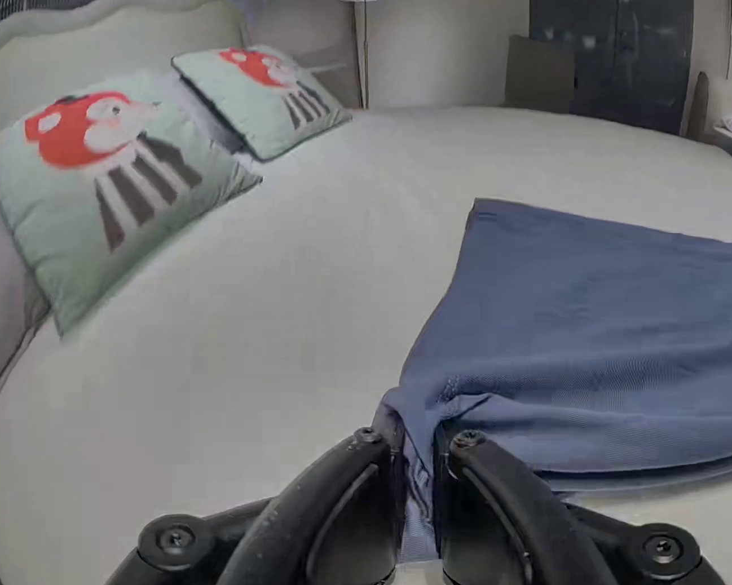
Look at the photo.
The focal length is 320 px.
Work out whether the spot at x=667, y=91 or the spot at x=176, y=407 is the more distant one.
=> The spot at x=667, y=91.
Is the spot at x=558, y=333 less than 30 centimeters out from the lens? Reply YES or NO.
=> YES.
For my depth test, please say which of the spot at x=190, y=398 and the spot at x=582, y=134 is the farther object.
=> The spot at x=582, y=134.
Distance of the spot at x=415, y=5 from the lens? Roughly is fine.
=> 176 centimeters.
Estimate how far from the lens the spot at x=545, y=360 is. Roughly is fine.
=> 17 centimeters.
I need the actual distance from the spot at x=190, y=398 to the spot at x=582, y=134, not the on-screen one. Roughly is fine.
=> 93 centimeters.
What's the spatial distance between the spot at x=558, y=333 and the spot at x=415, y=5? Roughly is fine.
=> 271 centimeters.
